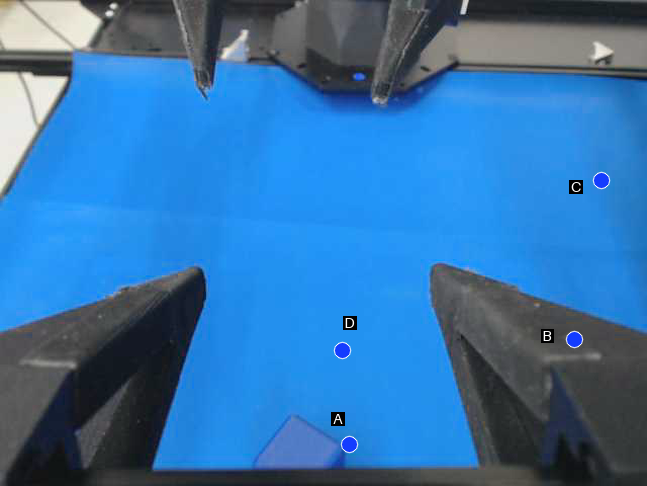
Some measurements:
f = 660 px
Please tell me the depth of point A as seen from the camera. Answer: 41.1 cm.
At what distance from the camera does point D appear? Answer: 45.9 cm.
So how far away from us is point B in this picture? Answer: 9.2 cm.
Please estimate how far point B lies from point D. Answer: 37.1 cm.
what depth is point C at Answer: 57.8 cm.
